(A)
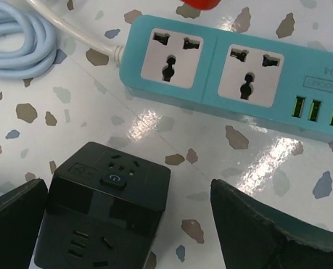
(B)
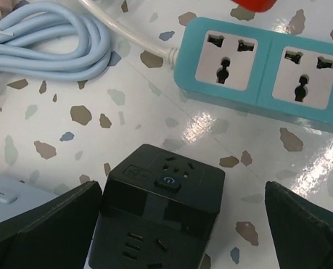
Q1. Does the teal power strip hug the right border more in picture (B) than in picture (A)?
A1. Yes.

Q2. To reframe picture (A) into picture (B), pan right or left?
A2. Left.

